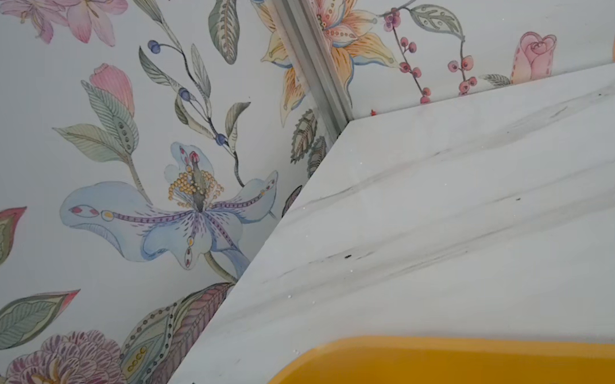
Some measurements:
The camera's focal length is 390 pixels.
Does pixel column 37, row 331 fall at a range of less than 100 millimetres from the camera?
Options: Yes | No
Answer: No
Tell me whether pixel column 328, row 364 is closer to the camera than the yellow tray at column 461, row 348.
Options: No | Yes
Answer: No
Identify whichever of pixel column 4, row 82 and pixel column 262, row 125 lies farther from the camera.
Options: pixel column 4, row 82 | pixel column 262, row 125
Answer: pixel column 262, row 125
Between pixel column 332, row 38 and pixel column 84, row 109, which is further from where the shot was taken?
Options: pixel column 332, row 38 | pixel column 84, row 109
Answer: pixel column 332, row 38
Where along the depth axis is pixel column 417, row 206, counting from the camera?
Options: 332 millimetres | 567 millimetres
Answer: 332 millimetres
